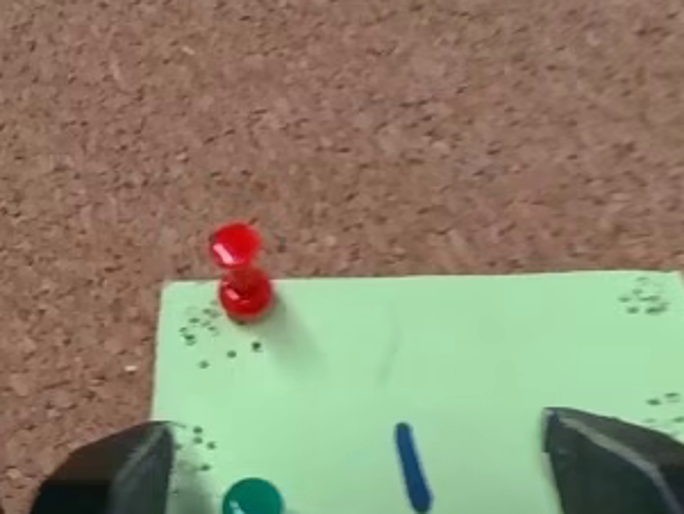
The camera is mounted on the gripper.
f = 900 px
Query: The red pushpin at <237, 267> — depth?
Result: 112 mm
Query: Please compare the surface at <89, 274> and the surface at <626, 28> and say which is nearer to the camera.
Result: the surface at <89, 274>
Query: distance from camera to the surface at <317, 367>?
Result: 121 mm
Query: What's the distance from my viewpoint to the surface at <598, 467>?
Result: 101 mm
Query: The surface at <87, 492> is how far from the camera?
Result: 84 mm
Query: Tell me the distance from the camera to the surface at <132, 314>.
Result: 123 mm
